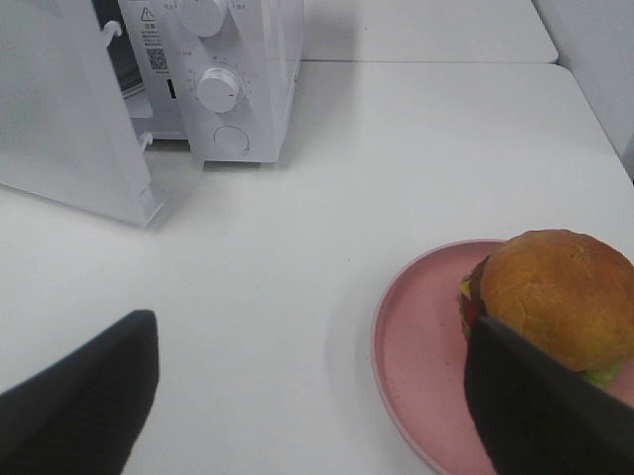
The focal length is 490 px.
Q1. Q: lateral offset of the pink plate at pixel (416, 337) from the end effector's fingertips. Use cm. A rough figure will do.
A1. right by 8cm

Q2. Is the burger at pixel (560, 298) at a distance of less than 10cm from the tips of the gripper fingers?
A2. nope

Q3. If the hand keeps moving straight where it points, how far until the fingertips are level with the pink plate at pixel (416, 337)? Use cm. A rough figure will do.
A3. about 22cm

